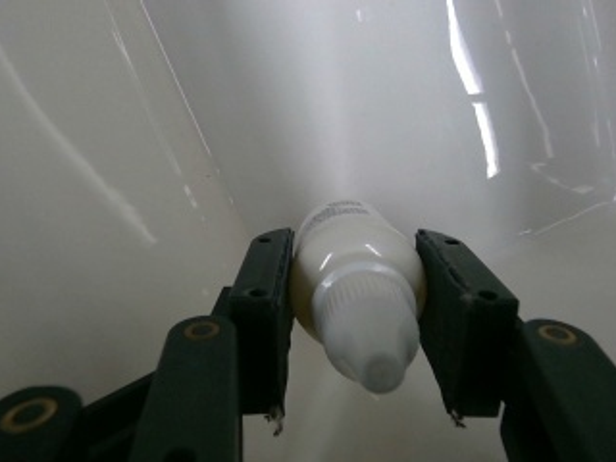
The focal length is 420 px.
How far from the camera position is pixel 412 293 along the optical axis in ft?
0.28

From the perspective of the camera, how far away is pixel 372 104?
16.7cm

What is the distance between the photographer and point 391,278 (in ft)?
0.27

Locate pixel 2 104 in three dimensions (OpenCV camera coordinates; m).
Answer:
(-0.123, -0.051, 0.168)

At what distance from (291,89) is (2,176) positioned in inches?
4.99

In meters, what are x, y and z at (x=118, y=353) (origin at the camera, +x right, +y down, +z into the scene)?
(-0.089, 0.057, 0.197)

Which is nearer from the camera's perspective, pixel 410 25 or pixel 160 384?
pixel 160 384

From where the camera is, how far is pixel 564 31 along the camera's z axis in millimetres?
158

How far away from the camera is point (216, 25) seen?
0.527 feet

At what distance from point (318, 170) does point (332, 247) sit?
0.09 meters

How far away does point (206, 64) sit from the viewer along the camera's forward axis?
6.46 inches

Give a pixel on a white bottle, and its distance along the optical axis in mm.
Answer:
(357,289), 79 mm

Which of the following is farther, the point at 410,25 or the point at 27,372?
the point at 27,372

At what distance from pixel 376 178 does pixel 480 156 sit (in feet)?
0.14

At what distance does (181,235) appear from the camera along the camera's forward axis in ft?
0.60

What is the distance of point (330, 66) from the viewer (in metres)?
0.16

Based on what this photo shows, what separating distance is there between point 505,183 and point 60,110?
184mm

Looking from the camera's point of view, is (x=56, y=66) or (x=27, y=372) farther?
(x=27, y=372)
